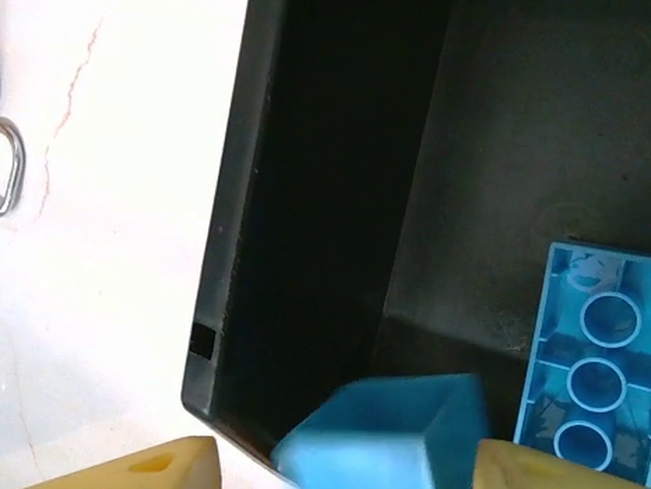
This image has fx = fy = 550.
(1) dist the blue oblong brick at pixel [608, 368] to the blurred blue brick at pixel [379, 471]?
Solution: Roughly 0.066 meters.
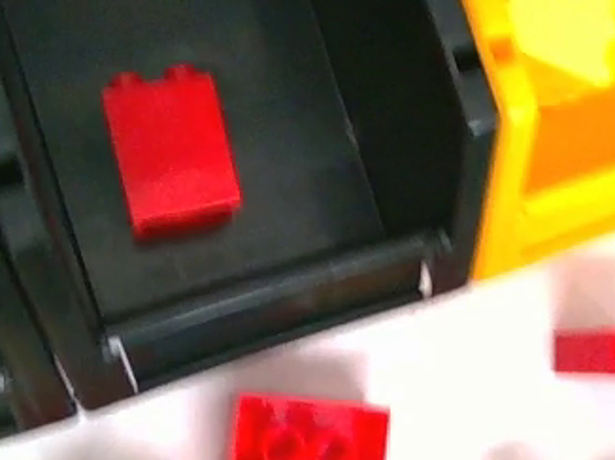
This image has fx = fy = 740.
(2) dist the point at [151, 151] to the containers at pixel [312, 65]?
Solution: Roughly 0.075 meters.
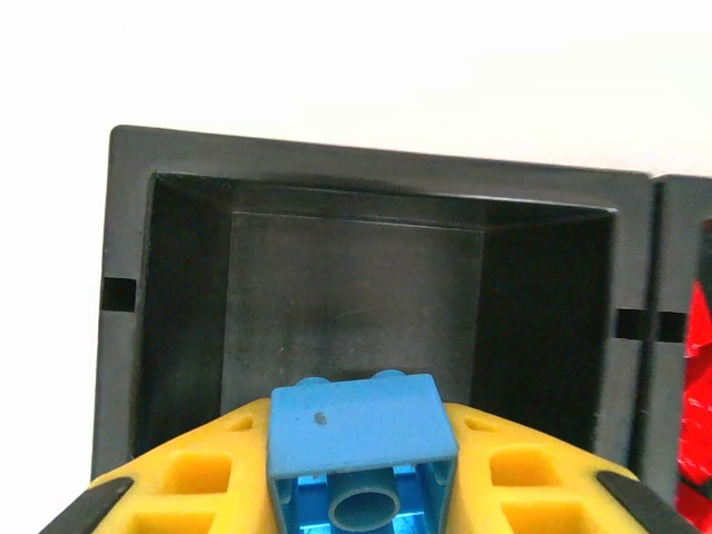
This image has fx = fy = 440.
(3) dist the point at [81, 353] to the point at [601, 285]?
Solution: Roughly 0.176 meters.
